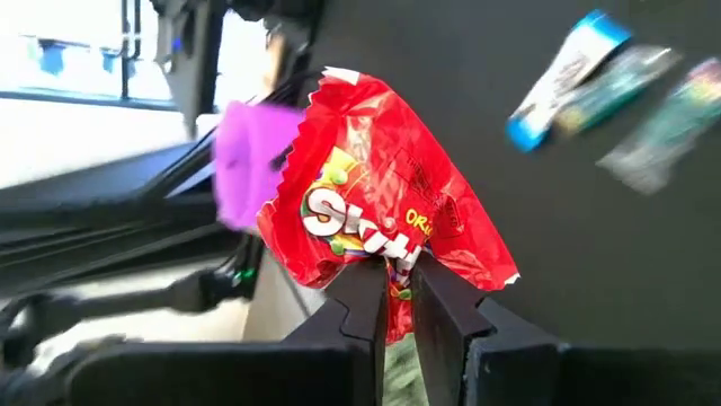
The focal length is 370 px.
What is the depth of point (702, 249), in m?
0.217
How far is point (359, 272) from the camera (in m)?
0.086
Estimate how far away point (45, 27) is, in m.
2.485
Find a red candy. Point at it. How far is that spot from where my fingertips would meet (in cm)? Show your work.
Where the fingertips would meet: pixel (402, 265), depth ≈ 10.9 cm
Red candy: pixel (377, 214), depth ≈ 9.1 cm
Forward = object depth − fingertip depth = 9.1 − 10.9 = -1.8 cm
Right of the fingertips ≈ -0.8 cm
Down from the fingertips ≈ -1.6 cm
Total distance = √(forward² + right² + down²) = √((-1.8)² + (-0.8)² + (-1.6)²) = 2.5 cm
